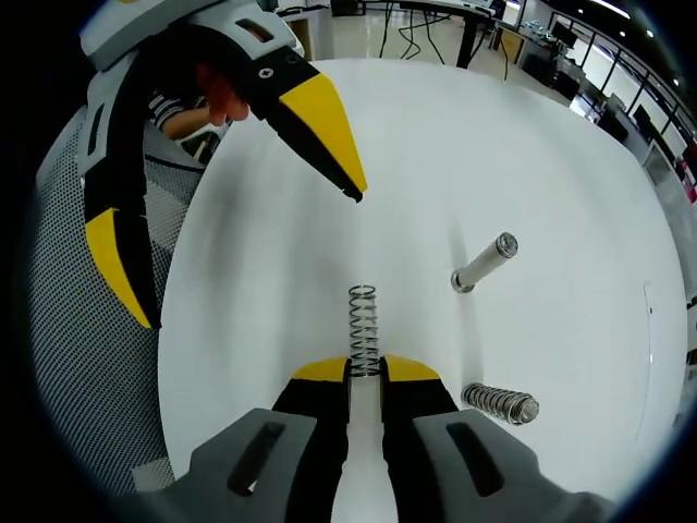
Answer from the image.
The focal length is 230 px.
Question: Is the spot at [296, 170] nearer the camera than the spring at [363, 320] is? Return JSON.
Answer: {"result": false}

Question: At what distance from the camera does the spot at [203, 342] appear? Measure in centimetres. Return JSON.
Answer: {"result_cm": 12.4}

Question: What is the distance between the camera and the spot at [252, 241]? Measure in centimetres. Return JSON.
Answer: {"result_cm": 15.4}

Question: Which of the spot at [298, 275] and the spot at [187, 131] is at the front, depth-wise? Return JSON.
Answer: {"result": "spot at [298, 275]"}

